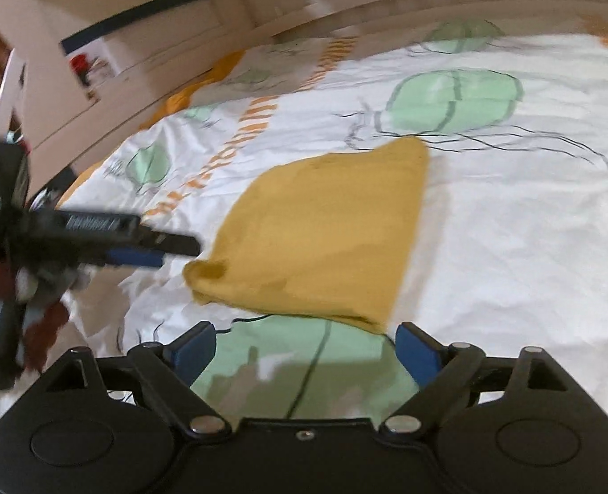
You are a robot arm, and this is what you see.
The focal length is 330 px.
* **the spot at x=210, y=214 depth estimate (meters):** 0.462
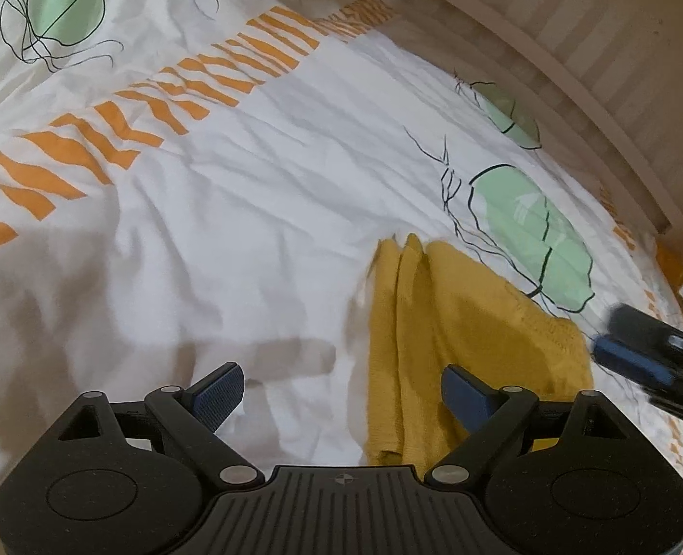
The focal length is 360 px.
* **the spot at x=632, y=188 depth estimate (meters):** 0.967
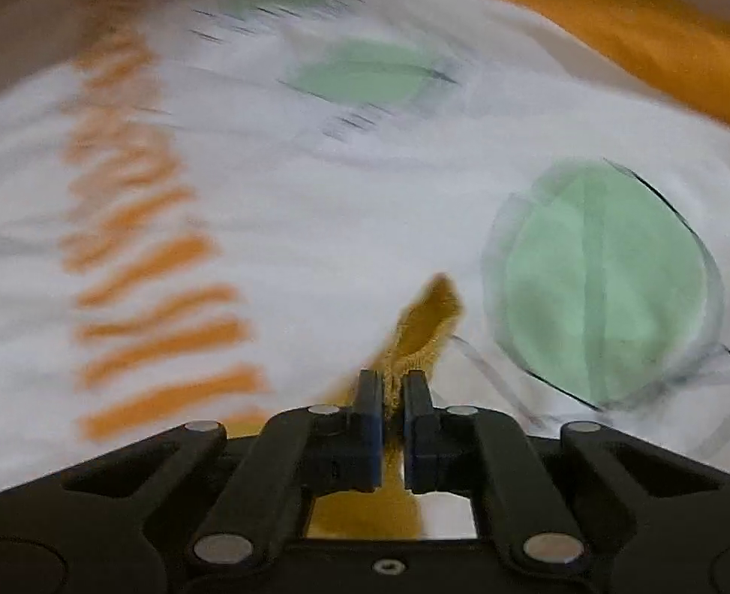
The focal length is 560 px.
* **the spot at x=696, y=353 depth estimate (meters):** 0.208
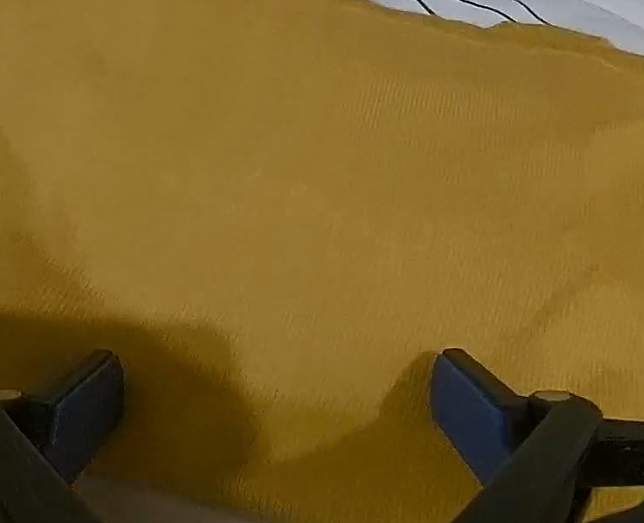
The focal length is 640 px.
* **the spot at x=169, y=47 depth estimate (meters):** 0.236
